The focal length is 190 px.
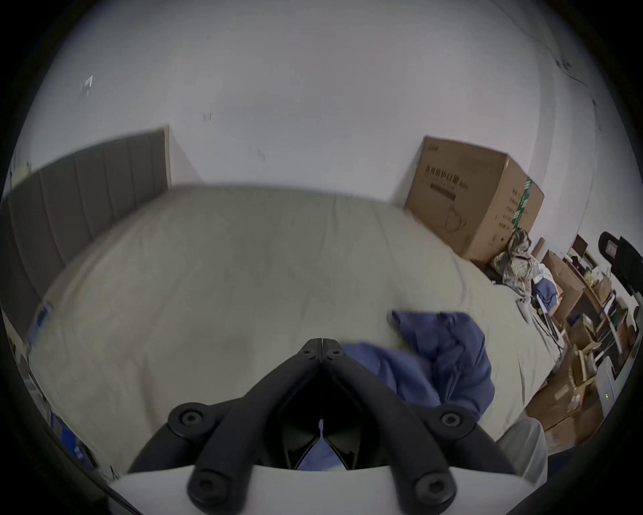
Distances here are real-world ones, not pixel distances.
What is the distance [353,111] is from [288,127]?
0.36 metres

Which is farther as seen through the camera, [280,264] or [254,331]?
[280,264]

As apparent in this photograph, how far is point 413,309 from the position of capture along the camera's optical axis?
15.36 inches

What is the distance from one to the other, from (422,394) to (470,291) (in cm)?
45.8

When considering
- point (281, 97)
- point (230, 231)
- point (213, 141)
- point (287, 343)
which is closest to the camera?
point (287, 343)

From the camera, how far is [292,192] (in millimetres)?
934

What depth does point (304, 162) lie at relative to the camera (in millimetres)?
958

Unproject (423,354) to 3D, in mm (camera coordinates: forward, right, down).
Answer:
(273, 178, 168)

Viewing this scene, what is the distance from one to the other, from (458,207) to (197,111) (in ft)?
4.67

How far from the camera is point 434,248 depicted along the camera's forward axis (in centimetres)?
69.0

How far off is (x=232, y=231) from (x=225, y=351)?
376 millimetres

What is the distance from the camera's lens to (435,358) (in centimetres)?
25.8

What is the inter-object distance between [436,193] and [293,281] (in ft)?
2.99

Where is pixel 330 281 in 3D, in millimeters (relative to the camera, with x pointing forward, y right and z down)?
(422, 18, 53)

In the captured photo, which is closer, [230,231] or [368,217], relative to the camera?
[230,231]

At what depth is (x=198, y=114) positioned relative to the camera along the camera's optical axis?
689 mm

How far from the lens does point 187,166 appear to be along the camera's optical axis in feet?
2.78

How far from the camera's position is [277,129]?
0.83 metres

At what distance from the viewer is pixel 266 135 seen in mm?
842

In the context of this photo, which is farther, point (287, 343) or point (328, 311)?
point (328, 311)

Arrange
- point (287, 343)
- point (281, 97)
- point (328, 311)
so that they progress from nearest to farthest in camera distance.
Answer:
1. point (287, 343)
2. point (328, 311)
3. point (281, 97)

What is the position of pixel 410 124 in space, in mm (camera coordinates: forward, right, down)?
(853, 520, -786)

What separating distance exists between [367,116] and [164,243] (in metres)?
1.08
